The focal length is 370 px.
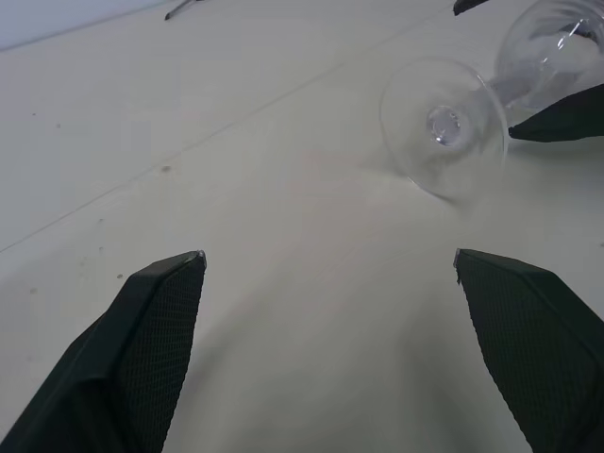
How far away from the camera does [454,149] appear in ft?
0.756

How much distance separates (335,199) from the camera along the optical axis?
218 mm

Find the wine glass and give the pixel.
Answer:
(444, 127)

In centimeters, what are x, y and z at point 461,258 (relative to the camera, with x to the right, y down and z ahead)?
(4.4, 0.8, 10.3)

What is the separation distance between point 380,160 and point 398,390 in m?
0.149

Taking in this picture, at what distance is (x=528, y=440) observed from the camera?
71mm

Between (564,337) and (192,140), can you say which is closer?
(564,337)

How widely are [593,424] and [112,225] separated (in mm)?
227

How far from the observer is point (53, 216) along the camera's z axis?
0.229 meters

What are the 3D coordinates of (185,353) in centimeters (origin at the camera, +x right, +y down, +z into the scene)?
(-2.7, 2.9, 8.5)

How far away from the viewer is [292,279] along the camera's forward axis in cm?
17.4

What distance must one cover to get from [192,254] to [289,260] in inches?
3.43

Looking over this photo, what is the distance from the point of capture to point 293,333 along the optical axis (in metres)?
0.149

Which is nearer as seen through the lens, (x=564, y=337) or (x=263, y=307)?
(x=564, y=337)

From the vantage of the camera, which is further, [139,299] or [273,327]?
[273,327]

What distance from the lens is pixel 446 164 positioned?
226mm

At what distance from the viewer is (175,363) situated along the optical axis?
0.256 feet
